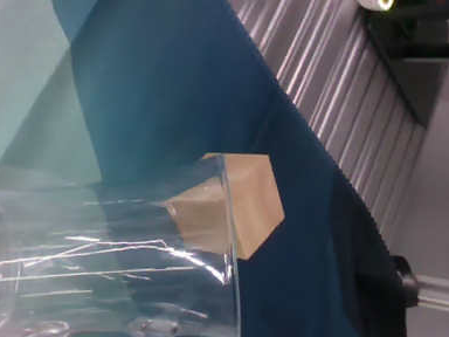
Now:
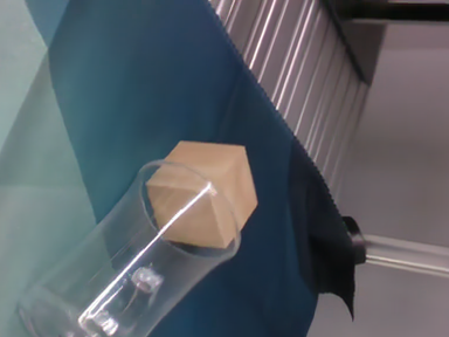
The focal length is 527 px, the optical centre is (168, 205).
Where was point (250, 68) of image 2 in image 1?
[287, 93]
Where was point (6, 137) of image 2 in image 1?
[23, 122]
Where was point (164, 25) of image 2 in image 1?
[192, 39]
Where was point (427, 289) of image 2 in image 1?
out of view
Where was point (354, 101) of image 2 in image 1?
[410, 143]
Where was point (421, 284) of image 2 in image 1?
out of view
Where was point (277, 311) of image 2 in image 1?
out of view
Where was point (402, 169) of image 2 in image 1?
out of view
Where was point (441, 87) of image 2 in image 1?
out of view
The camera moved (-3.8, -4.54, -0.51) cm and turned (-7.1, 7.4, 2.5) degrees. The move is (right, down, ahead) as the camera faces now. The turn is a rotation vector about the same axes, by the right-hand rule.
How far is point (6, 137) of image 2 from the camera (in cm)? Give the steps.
Match in image 1: (23, 122)
Lens distortion: small
With the camera's turn undone = (23, 122) rotated by (7.1, -7.4, -2.5) degrees = (-64, 56)
Disparity in y = 56 − 137 = -81 px
Pixels from centre = 56 − 205 = -149 px
Depth = (focal length × move down − pixels from centre × move ahead) / disparity = (527 × (-4.54) − (-149) × (-0.51)) / (-81) = (-2392.58 − 75.99) / (-81) = -2468.57 / (-81) = 30.5 cm
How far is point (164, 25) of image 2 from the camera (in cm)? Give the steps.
Match in image 1: (192, 39)
Lens distortion: small
With the camera's turn undone = (192, 39) rotated by (7.1, -7.4, -2.5) degrees = (114, -36)
Disparity in y = -36 − 25 = -61 px
Pixels from centre = -36 − 205 = -241 px
Depth = (focal length × move down − pixels from centre × move ahead) / disparity = (527 × (-4.54) − (-241) × (-0.51)) / (-61) = (-2392.58 − 122.91) / (-61) = -2515.49 / (-61) = 41.2 cm
